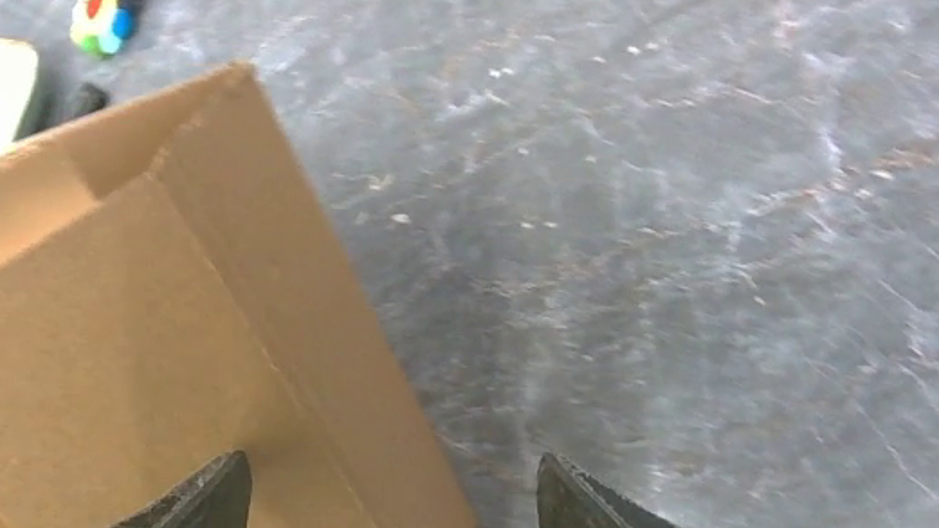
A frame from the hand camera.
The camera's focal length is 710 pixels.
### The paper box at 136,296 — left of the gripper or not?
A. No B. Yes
B. Yes

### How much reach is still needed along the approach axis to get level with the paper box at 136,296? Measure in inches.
0.7in.

